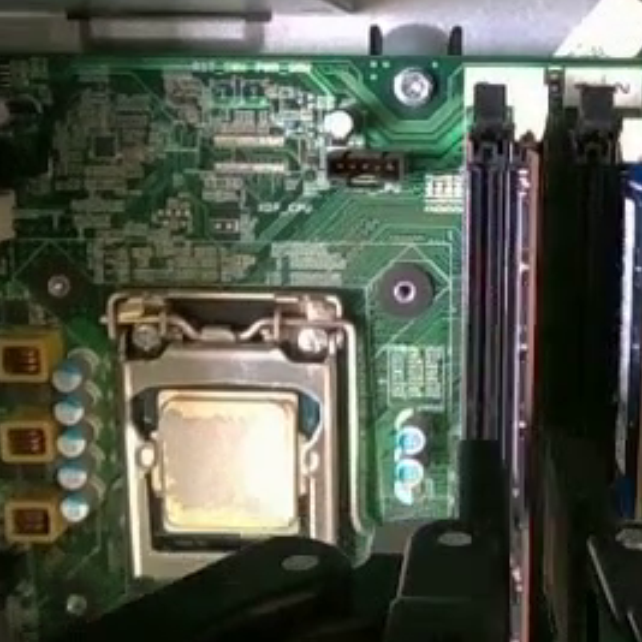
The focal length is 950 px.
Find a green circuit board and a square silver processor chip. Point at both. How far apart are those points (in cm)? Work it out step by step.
Green circuit board: at (155, 171), depth ~ 20.1 cm
Square silver processor chip: at (224, 438), depth ~ 20.5 cm
Offset in the image plane ~ 5.9 cm
Depth offset = 20.5 - 20.1 = 0.4 cm
Straight-line distance = sqrt(offset in the image plane**2 + depth offset**2) = sqrt(5.9**2 + 0.4**2) = 5.9 cm
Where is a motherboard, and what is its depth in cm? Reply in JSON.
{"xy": [58, 330], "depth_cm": 20.7}
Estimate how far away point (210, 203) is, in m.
0.202
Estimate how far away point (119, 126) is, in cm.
20.0
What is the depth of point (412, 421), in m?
0.207
